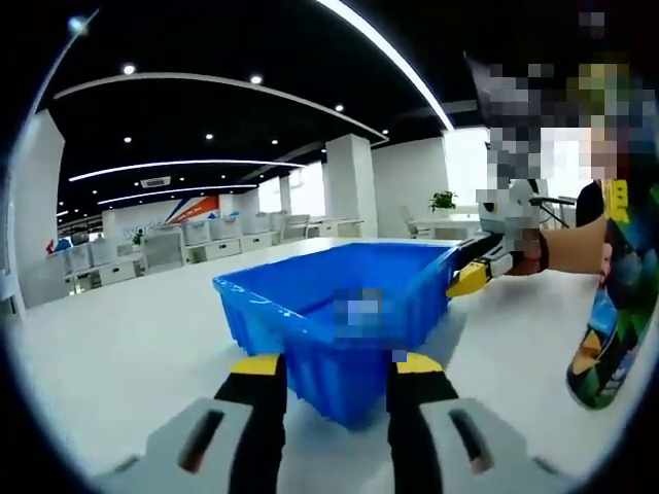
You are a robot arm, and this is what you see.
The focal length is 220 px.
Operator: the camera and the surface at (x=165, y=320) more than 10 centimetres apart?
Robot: Yep.
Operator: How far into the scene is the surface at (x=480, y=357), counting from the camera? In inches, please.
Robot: Looks like 5.4 inches.
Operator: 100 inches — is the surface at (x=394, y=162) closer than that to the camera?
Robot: Nope.
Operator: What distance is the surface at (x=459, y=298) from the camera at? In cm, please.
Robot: Roughly 25.4 centimetres.
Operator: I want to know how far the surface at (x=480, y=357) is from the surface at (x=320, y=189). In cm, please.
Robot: Roughly 571.0 centimetres.
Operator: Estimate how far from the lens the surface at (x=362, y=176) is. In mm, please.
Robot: Roughly 4340 millimetres.
